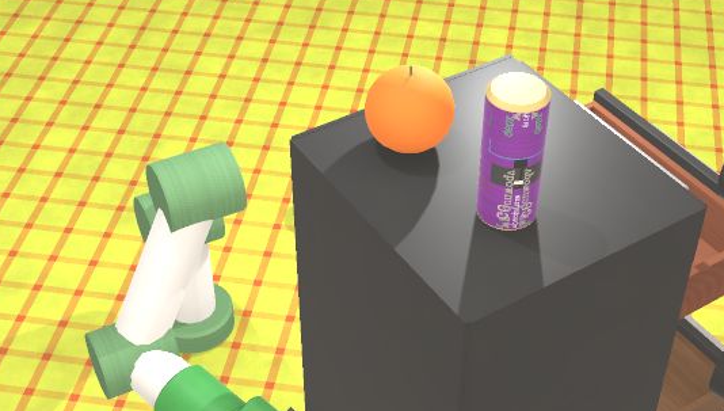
**Now find how far the spot at pixel (174,343) is from the can at (513,149).**
0.50 metres or so.

**Is the separation between the spot at pixel (209,328) and the camera under 1 metre? (yes/no)**
No.

**From where the camera is, is the can at (513,149) the more distant one compared to the spot at pixel (560,79)? (yes/no)**
No.

**From the viewpoint of this shot, is the spot at pixel (174,343) under 3 metres away? (yes/no)**
Yes.

**What depth would a depth sensor at the camera report for the spot at pixel (33,383)?**
1.43 metres from the camera.

**Depth estimate for the spot at pixel (536,387), please.**
The depth is 1.06 metres.

**Camera distance of the spot at pixel (393,113)?**
I'd estimate 1.06 metres.

**camera to the spot at pixel (242,143) distance pls**
Somewhere near 1.78 metres.

